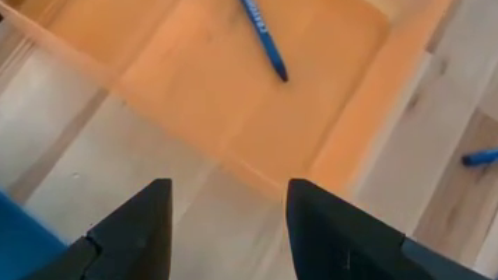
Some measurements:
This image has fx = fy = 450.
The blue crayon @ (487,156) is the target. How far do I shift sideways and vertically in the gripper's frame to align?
right by 19.2 centimetres and down by 7.3 centimetres
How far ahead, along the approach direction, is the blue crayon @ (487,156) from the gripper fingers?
~19.1 centimetres
